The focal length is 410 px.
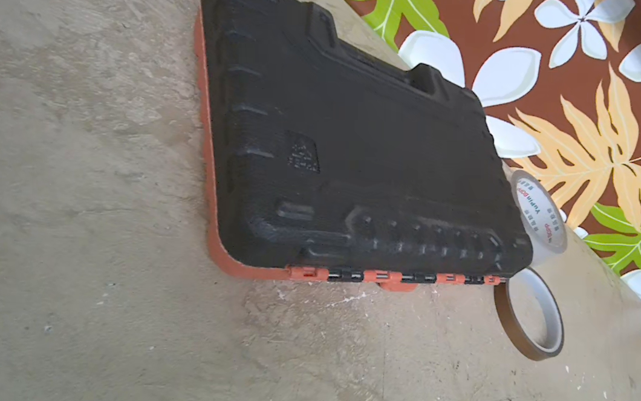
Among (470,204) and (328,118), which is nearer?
(328,118)

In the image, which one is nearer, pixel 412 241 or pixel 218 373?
pixel 218 373

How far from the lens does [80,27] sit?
28.2 cm

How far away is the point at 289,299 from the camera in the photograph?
259mm

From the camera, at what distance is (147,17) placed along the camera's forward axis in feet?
1.03

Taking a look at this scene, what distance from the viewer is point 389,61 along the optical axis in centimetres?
49.4

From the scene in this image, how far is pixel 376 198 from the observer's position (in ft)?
0.84

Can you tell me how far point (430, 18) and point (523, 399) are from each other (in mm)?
405

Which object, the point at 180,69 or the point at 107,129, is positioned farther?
the point at 180,69

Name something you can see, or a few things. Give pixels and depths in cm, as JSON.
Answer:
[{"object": "tool case", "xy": [357, 141], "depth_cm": 27.3}]

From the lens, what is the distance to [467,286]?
352 mm

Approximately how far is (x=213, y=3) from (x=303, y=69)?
6.2 centimetres

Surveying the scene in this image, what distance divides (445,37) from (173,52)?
1.060 feet

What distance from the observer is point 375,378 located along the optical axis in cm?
25.9

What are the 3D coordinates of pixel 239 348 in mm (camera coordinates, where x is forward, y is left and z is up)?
(229, 42, -76)

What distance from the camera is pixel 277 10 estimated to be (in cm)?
29.3

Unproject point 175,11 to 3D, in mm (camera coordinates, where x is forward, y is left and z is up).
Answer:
(330, 97, 122)

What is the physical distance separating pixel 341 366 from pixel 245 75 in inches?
6.70
